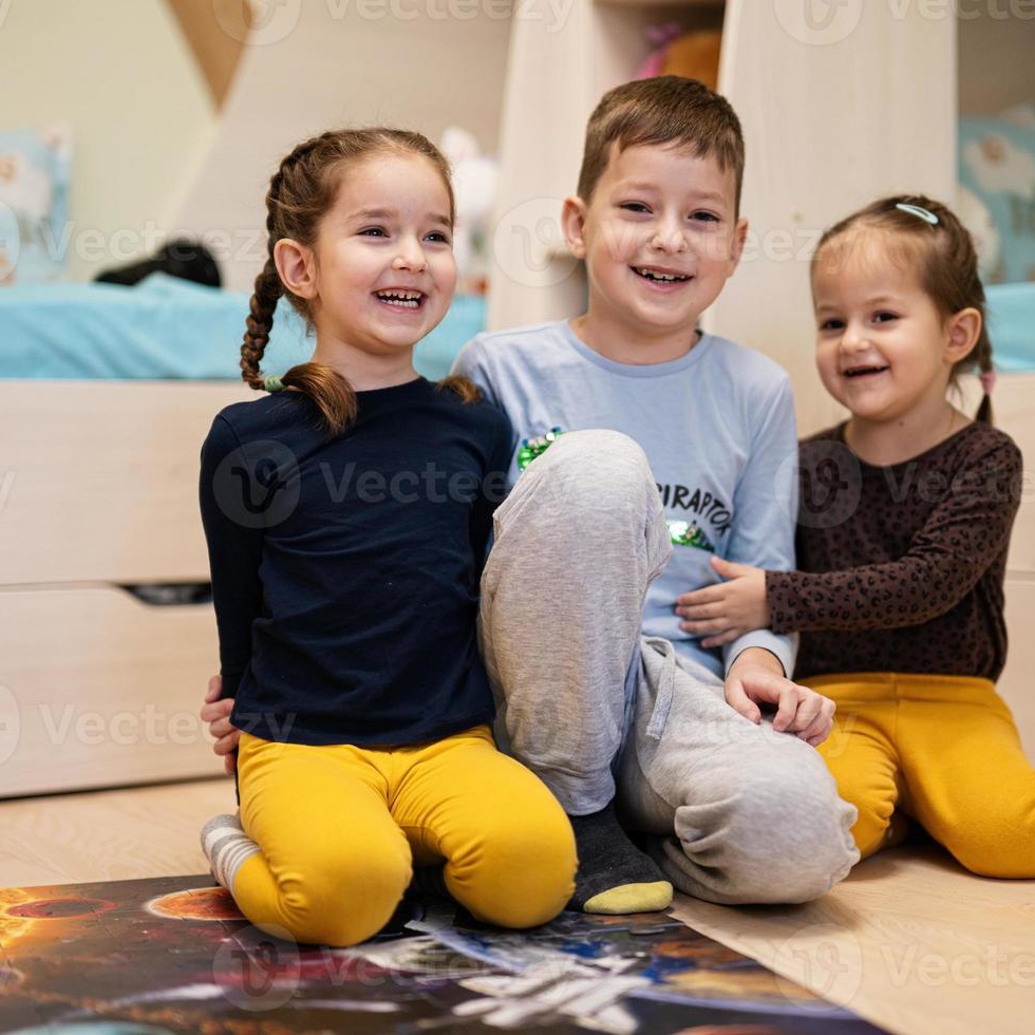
Query: Give me the depth of the pillow with sheep print at <1026, 188>. A rough figure will do.
Result: Approx. 3.0 m.
Query: How far back from the lens is the grey sweatpants? A rough figure will do.
Result: Approx. 2.1 m.
Query: Tell me the distance between the camera and the girl with braid at <362, 576>. A rough figure will do.
Result: Approx. 2.0 m.
Query: Is it the spot at pixel <733, 795> or the spot at pixel <58, 238> that's farther from the camera?
Result: The spot at pixel <58, 238>.
Query: depth from camera for the spot at pixel <373, 733>
A rough figure will do.
Result: Approx. 2.0 m.
Query: depth from camera for the spot at pixel <561, 768>
A rough figure will do.
Result: Approx. 2.0 m.
